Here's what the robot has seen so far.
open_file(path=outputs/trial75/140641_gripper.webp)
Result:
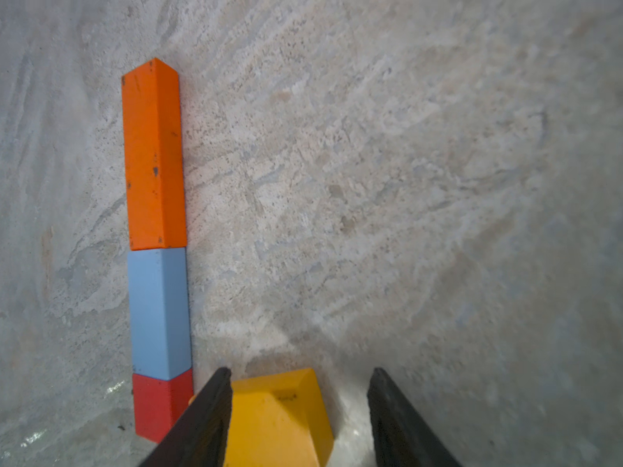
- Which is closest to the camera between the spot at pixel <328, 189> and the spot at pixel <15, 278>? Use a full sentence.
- Of the spot at pixel <328, 189> and the spot at pixel <15, 278>, the lower depth value goes to the spot at pixel <328, 189>.
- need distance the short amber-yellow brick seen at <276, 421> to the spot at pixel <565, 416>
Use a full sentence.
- Taking depth into account, the short amber-yellow brick seen at <276, 421> and the spot at pixel <565, 416> are 9.0 centimetres apart.
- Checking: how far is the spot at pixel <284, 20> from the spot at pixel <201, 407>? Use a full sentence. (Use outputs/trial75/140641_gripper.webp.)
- The real-world distance between the spot at pixel <284, 20> and the spot at pixel <201, 407> is approximately 14.0 centimetres.
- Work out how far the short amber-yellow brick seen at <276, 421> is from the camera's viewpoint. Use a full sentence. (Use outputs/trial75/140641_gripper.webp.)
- The z-distance from the camera to the short amber-yellow brick seen at <276, 421> is 9.8 centimetres.
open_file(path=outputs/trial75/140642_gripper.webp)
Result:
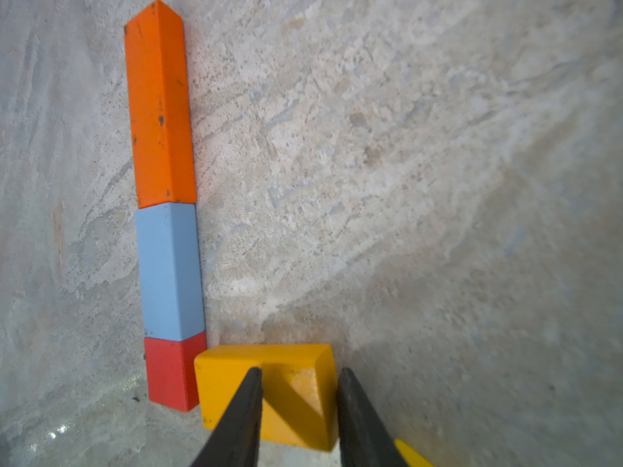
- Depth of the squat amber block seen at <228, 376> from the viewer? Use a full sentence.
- Measured from the camera, the squat amber block seen at <228, 376> is 10.2 centimetres away.
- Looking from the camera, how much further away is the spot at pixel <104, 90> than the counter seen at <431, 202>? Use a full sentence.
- From the camera, the spot at pixel <104, 90> is more distant than the counter seen at <431, 202> by 7.9 centimetres.
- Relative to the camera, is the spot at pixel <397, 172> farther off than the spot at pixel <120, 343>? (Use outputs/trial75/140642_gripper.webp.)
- no
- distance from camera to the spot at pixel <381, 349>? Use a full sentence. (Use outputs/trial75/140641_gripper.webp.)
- The range from the camera to the spot at pixel <381, 349> is 9.8 centimetres.
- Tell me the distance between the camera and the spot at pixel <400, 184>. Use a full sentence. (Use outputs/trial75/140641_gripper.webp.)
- The spot at pixel <400, 184> lies at roughly 9.6 centimetres from the camera.
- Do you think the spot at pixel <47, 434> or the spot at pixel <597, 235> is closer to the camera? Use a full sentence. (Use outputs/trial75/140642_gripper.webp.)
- Out of the spot at pixel <47, 434> and the spot at pixel <597, 235>, closest to the camera is the spot at pixel <597, 235>.
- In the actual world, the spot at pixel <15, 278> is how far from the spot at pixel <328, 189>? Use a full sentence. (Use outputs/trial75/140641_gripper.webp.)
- The straight-line distance between the spot at pixel <15, 278> and the spot at pixel <328, 189> is 29.9 centimetres.
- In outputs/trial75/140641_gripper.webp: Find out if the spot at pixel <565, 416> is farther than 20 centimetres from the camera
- no
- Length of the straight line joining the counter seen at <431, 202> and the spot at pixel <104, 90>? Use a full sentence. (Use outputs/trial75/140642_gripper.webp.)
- The distance separating the counter seen at <431, 202> and the spot at pixel <104, 90> is roughly 20.3 centimetres.
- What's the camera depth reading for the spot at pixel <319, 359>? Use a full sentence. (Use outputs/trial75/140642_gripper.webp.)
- In camera coordinates, the spot at pixel <319, 359> has a depth of 8.9 centimetres.
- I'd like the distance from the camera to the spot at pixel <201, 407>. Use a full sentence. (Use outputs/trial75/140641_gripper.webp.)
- In camera coordinates, the spot at pixel <201, 407> has a depth of 7.3 centimetres.
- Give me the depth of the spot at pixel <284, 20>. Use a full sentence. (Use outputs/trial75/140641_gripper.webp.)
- Measured from the camera, the spot at pixel <284, 20> is 11.4 centimetres away.
